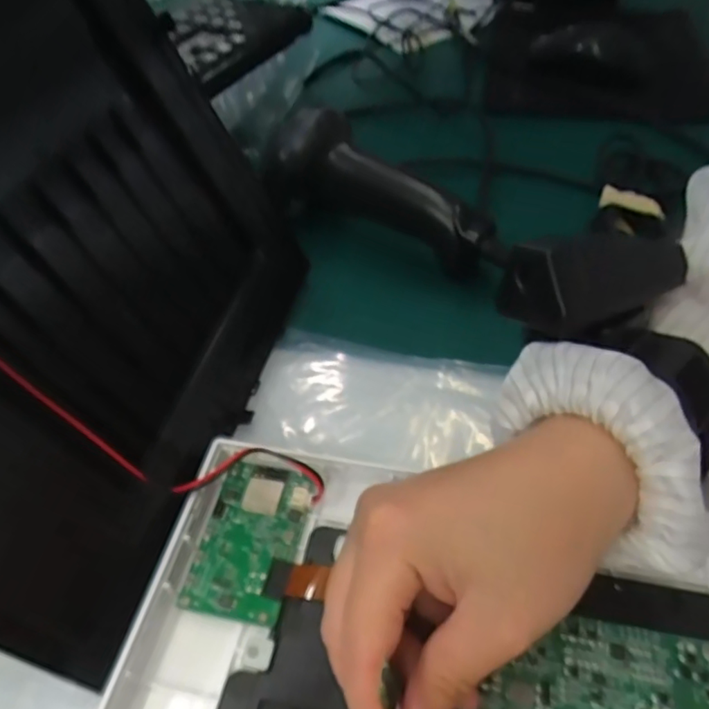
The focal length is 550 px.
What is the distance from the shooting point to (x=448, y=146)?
0.451m

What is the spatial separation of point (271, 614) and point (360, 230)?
0.251 m

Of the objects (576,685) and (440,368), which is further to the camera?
(440,368)

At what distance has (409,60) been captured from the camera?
54.8 centimetres

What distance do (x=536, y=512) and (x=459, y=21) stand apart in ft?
1.889

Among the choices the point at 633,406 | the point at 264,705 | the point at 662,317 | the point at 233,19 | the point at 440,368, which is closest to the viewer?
the point at 633,406

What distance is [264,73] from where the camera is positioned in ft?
1.721

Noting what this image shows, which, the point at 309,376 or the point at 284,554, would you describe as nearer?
the point at 284,554

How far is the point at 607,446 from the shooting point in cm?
17.4

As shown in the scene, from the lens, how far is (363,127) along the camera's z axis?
1.597 ft

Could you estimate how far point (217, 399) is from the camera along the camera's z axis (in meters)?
0.270

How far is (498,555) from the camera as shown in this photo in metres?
0.157

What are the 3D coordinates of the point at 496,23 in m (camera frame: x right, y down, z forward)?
(0.153, -0.356, 0.595)

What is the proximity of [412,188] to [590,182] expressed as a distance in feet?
0.473

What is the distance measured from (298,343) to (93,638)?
17.2 cm

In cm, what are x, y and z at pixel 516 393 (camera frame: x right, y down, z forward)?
(5.8, 1.4, 19.7)

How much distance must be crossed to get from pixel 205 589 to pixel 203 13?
1.425ft

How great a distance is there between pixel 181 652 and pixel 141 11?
275mm

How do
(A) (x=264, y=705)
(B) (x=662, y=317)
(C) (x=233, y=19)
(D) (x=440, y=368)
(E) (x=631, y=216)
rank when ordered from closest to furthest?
(A) (x=264, y=705)
(B) (x=662, y=317)
(D) (x=440, y=368)
(E) (x=631, y=216)
(C) (x=233, y=19)

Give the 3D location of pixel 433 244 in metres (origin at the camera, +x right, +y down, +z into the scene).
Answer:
(0.049, -0.069, 0.347)

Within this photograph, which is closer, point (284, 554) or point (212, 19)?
point (284, 554)

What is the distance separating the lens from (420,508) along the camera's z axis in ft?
0.532

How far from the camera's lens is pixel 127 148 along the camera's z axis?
0.240 meters
